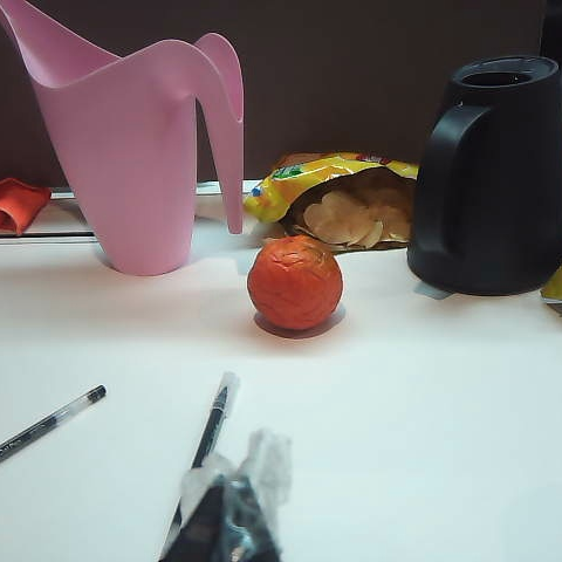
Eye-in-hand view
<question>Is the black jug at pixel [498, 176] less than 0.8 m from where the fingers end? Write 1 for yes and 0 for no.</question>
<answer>1</answer>
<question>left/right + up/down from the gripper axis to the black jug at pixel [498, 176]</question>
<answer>0.168 m right, 0.065 m down</answer>
